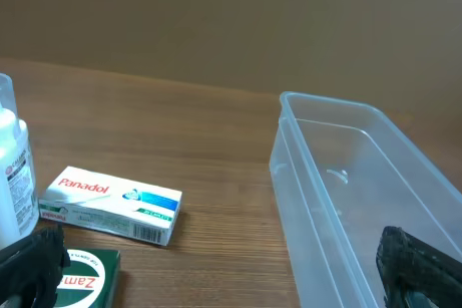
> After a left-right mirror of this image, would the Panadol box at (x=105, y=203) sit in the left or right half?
Right
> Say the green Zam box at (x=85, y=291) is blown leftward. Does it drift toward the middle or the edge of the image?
The edge
